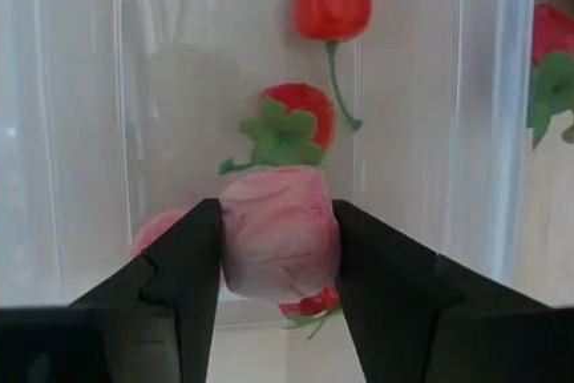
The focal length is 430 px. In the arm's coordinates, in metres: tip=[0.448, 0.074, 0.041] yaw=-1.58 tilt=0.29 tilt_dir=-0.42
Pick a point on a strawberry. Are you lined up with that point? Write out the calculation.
Strawberry: pixel (296, 116)
Going straight down, the gripper lands at: (279, 222)
Error right in the image ≈ 0.011 m
Error up in the image ≈ 0.026 m
Image right, in the arm's axes = (cos(yaw), sin(yaw)) = (cos(-1.58), sin(-1.58)) = (-0.009, -1.000)
Image up, in the arm's axes = (-sin(yaw), cos(yaw)) = (1.000, -0.009)
Move = error right × image right + error up × image up = 0.011 × (-0.009, -1.000) + 0.026 × (1.000, -0.009) = (0.026, -0.011) m
Goal = tip + move = (0.448, 0.074) + (0.026, -0.011) = (0.474, 0.063) m
Distance to move = √(0.026² + (-0.011)²) = 0.028 m
Lined up (within 0.02 m)? 0.028 ≥ 0.02, so no
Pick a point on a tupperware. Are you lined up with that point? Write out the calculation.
Tupperware: pixel (77, 104)
Going straight down, the gripper lands at: (279, 222)
Error right in the image ≈ -0.059 m
Error up in the image ≈ 0.030 m
Image right, in the arm's axes = (cos(yaw), sin(yaw)) = (cos(-1.58), sin(-1.58)) = (-0.009, -1.000)
Image up, in the arm's axes = (-sin(yaw), cos(yaw)) = (1.000, -0.009)
Move = error right × image right + error up × image up = -0.059 × (-0.009, -1.000) + 0.030 × (1.000, -0.009) = (0.031, 0.059) m
Goal = tip + move = (0.448, 0.074) + (0.031, 0.059) = (0.479, 0.133) m
Distance to move = √(0.031² + 0.059²) = 0.067 m
Lined up (within 0.02 m)? 0.067 ≥ 0.02, so no
